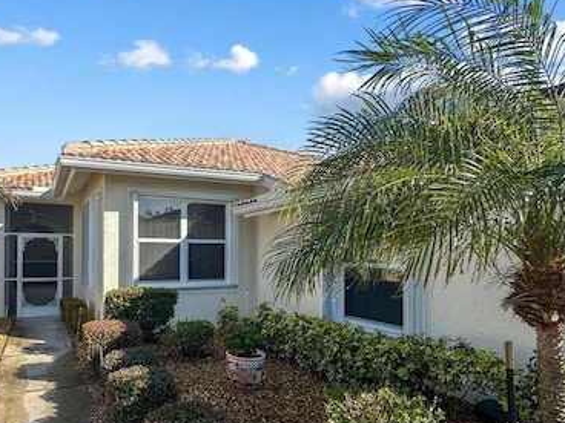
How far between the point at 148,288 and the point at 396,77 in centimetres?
796

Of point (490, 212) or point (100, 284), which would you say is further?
point (100, 284)

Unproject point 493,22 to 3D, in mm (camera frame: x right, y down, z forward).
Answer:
(1529, -1383, 3717)

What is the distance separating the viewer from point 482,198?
285cm

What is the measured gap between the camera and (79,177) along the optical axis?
1142 centimetres

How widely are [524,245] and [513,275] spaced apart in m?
0.28

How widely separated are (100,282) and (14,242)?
6.00 m

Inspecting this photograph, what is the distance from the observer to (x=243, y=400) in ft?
21.9

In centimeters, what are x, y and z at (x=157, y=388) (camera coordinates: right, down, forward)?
(-152, 215, 514)

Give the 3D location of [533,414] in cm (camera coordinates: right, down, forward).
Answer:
(277, 231, 529)

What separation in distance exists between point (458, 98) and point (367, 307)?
5.78 meters

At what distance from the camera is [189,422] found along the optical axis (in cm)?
417

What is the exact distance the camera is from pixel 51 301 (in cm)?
1483

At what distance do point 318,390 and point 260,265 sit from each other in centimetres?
500

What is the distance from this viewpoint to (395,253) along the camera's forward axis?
3.54 meters

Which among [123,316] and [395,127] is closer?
[395,127]

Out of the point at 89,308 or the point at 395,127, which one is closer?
the point at 395,127

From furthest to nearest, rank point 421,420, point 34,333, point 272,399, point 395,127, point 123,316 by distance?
point 34,333
point 123,316
point 272,399
point 421,420
point 395,127

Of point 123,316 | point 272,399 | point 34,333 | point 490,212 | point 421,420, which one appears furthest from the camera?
point 34,333

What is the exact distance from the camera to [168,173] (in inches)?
414

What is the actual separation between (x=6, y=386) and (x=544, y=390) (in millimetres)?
7940

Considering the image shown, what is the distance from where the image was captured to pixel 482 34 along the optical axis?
12.3 feet

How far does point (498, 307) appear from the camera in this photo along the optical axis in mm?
6533
